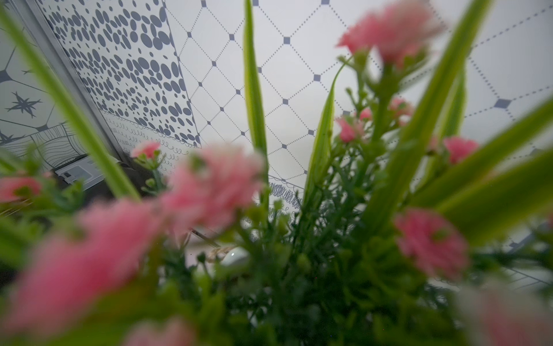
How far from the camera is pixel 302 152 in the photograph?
248 mm

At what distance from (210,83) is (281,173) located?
154mm

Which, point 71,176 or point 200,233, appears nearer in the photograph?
point 200,233

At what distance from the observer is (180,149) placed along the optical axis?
0.401 metres

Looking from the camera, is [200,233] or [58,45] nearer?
[200,233]

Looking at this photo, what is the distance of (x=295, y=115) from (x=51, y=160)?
0.627 metres

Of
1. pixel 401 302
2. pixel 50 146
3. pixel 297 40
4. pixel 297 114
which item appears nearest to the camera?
pixel 401 302

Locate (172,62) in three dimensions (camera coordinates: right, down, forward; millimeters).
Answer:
(-149, -147, 284)

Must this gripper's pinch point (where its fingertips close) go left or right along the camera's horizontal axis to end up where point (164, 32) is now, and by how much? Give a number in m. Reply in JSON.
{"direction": "left", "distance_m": 0.148}

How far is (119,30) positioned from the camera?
30.6 cm

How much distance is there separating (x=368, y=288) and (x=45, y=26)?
2.240 feet

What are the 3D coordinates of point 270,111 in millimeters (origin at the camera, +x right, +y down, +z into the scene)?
(-5, -68, 241)

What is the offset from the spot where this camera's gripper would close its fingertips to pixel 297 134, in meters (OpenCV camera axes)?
(0.029, -0.091, 0.143)

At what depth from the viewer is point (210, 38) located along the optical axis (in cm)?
23.1

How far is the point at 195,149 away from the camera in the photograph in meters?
0.369

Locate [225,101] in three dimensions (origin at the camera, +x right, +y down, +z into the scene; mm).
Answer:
(-67, -89, 271)

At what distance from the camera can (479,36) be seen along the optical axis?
12.7 centimetres

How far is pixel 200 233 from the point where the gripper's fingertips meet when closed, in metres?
0.051

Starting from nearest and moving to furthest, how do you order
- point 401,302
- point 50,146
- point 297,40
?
point 401,302 → point 297,40 → point 50,146

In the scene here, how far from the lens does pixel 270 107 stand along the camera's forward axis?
0.781 feet

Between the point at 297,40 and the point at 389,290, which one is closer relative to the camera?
the point at 389,290

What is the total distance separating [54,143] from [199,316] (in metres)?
0.669

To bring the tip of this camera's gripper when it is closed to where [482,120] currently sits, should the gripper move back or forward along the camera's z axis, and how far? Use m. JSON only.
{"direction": "forward", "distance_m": 0.052}

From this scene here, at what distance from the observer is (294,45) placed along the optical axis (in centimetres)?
18.7

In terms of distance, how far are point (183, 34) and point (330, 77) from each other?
19.8 cm

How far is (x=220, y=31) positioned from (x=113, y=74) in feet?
0.994

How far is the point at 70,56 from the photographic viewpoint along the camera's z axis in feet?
1.416
